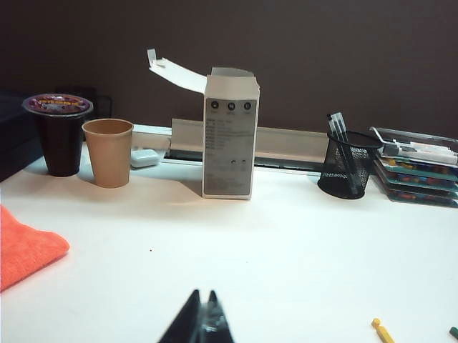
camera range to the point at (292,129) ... 0.75 m
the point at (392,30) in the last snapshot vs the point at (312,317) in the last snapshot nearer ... The point at (312,317) in the last snapshot
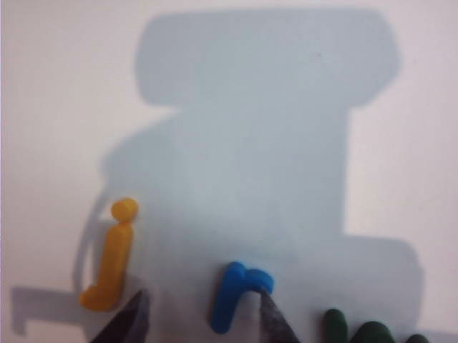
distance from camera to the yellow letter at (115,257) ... 0.11 m
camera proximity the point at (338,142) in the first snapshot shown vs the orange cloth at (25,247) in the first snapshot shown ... The orange cloth at (25,247) in the first snapshot shown
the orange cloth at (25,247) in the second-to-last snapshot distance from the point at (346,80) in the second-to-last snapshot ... 0.64 m
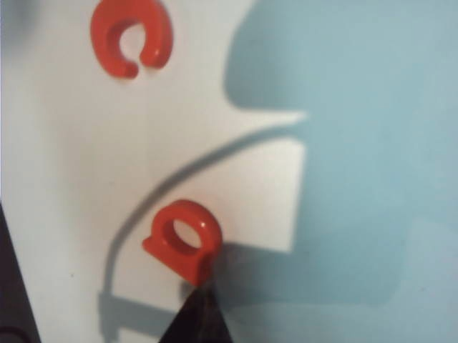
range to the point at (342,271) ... 0.09 m
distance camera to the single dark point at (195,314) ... 0.08 m
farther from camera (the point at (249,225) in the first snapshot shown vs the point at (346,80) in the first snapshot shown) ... The point at (346,80) in the first snapshot shown
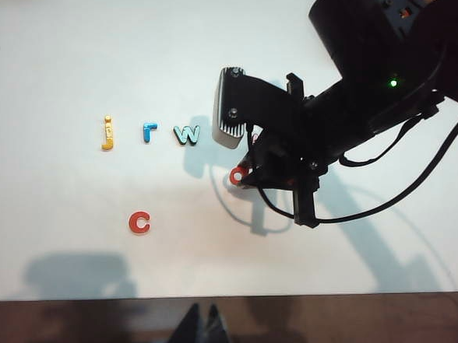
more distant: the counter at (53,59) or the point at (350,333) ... The point at (350,333)
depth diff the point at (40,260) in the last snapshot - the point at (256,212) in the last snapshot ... -0.07 m
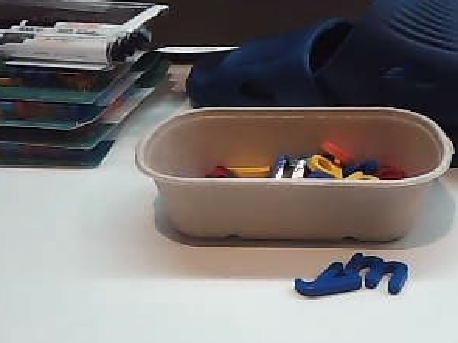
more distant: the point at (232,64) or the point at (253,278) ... The point at (232,64)
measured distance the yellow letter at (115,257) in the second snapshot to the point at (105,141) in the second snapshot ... 0.04 m
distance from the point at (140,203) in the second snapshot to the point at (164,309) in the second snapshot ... 0.04 m
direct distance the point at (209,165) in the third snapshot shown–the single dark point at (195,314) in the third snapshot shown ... 0.04 m
